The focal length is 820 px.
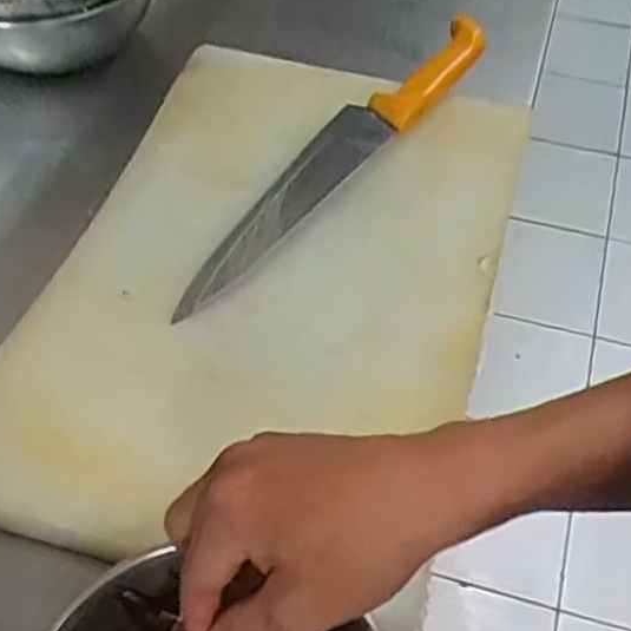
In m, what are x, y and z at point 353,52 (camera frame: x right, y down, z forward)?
(0.044, -0.304, 0.968)

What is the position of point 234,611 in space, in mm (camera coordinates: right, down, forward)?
(-33, 120, 325)

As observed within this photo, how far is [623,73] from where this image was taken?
87.96 inches

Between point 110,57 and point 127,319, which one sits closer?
point 127,319

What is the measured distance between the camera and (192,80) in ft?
2.363

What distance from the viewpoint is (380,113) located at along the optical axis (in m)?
0.668

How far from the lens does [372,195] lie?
637 mm

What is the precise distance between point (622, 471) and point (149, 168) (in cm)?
44.3

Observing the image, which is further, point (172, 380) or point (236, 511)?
point (172, 380)

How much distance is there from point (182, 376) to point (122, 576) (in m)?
0.153

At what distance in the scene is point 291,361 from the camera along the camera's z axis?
21.28 inches

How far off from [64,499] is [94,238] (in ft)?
0.668

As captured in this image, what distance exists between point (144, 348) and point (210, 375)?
0.165ft

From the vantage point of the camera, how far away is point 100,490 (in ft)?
1.545

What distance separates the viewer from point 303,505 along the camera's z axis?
304mm

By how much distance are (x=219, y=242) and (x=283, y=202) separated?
2.25 inches

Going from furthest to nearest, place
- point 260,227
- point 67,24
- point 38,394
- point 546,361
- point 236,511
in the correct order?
point 546,361
point 67,24
point 260,227
point 38,394
point 236,511

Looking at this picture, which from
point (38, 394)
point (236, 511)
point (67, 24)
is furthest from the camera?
point (67, 24)

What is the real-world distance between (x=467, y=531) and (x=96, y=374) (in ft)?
0.976

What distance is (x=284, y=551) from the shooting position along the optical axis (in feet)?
0.986

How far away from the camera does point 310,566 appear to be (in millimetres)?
301

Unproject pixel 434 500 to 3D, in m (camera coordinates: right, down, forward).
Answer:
(0.045, 0.070, 0.304)
